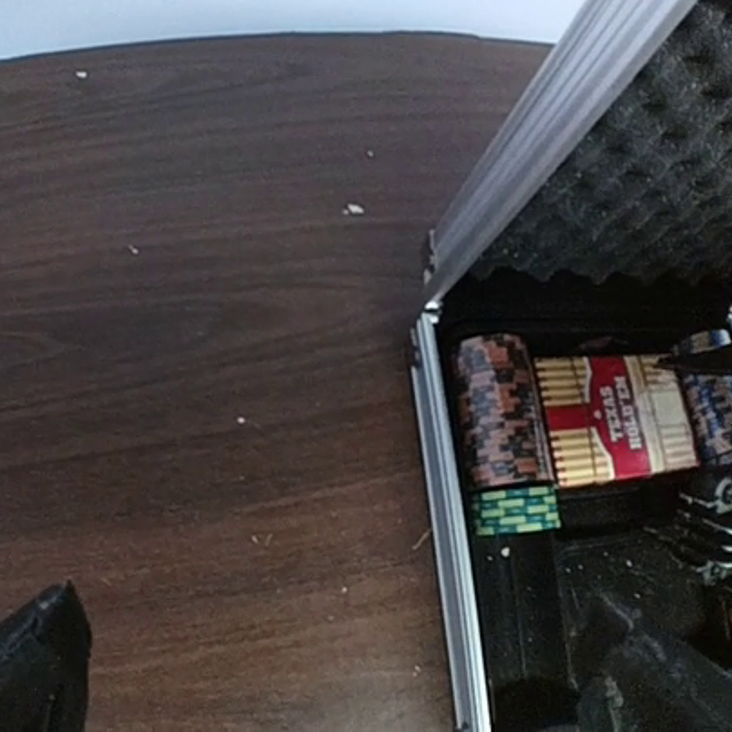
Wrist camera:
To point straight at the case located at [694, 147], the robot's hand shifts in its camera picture up.
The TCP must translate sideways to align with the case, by 5 inches right.
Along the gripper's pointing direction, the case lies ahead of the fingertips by 5 inches.
